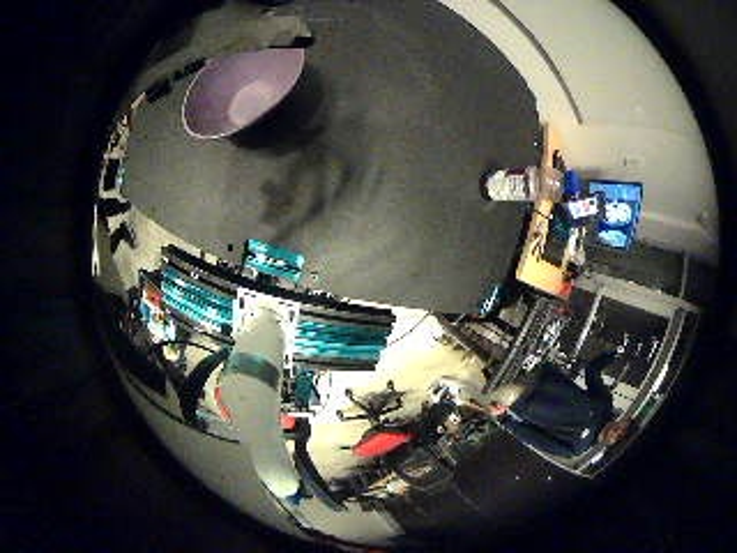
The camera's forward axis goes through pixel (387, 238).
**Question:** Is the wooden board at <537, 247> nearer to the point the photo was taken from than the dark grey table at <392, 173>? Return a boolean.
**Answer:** false

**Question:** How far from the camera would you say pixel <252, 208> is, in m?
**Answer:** about 0.209 meters

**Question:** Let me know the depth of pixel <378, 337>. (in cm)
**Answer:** about 43.0 centimeters

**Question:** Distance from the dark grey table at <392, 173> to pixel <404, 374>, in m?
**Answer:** about 1.853 meters

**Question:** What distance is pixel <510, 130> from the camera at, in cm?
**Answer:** about 41.2 centimeters

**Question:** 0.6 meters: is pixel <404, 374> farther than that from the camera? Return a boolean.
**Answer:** true

